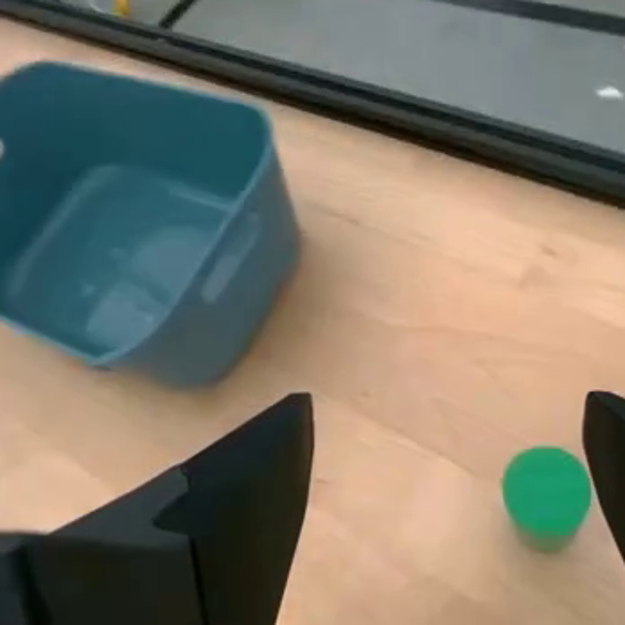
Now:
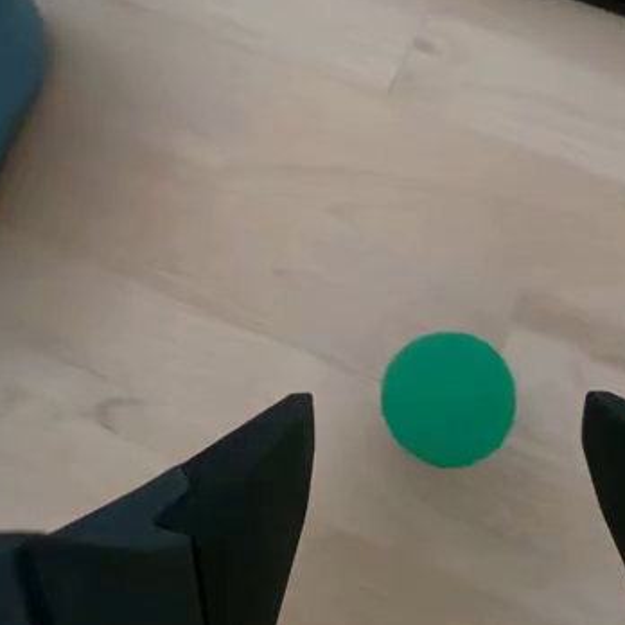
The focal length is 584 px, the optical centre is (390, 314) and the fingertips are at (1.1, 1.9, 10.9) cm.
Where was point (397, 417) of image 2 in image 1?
[511, 507]
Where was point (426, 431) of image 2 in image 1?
[528, 516]
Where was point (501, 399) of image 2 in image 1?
[581, 492]
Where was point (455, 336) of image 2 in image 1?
[550, 449]
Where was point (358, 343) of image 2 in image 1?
[486, 457]
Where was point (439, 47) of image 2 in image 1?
[558, 252]
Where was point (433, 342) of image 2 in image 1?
[535, 452]
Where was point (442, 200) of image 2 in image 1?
[557, 360]
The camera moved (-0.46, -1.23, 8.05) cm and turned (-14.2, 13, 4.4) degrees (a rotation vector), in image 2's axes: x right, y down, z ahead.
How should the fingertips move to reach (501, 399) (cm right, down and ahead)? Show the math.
In image 1: (581, 492)
Lens distortion: small
With the camera's turn undone = (581, 492) rotated by (14.2, -13, -4.4) degrees = (444, 328)
Parallax in y = 328 - 399 = -71 px
Pixels from centre = 328 - 314 = 14 px
Depth = (focal length * move down - pixels from centre * move ahead) / parallax = (584 * (-1.23) - 14 * 8.05) / (-71) = (-718.32 - 112.7) / (-71) = -831.02 / (-71) = 11.7 cm
Right of the camera = (x - centre x) * depth / focal length = (501 - 390) * 11.7 / 584 = 2.2 cm
Down from the camera = (y - centre y) * depth / focal length = (399 - 314) * 11.7 / 584 = 1.7 cm
Offset = (right, down, depth) - fingertips = (2.2, 1.7, 11.7) - (1.1, 1.9, 10.9) = (1.1, -0.2, 0.8) cm
Between the fingers? maybe
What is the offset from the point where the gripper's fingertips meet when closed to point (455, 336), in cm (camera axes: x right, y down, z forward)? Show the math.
In image 1: (550, 449)
Lens distortion: small
With the camera's turn undone = (550, 449) rotated by (14.2, -13, -4.4) degrees = (415, 292)
Parallax in y = 292 - 336 = -44 px
Pixels from centre = 292 - 314 = -22 px
Depth = (focal length * move down - pixels from centre * move ahead) / parallax = (584 * (-1.23) - (-22) * 8.05) / (-44) = (-718.32 - (-177.1)) / (-44) = -541.22 / (-44) = 12.3 cm
Right of the camera = (x - centre x) * depth / focal length = (455 - 390) * 12.3 / 584 = 1.4 cm
Down from the camera = (y - centre y) * depth / focal length = (336 - 314) * 12.3 / 584 = 0.5 cm
Offset = (right, down, depth) - fingertips = (1.4, 0.5, 12.3) - (1.1, 1.9, 10.9) = (0.3, -1.4, 1.4) cm
Between the fingers? no
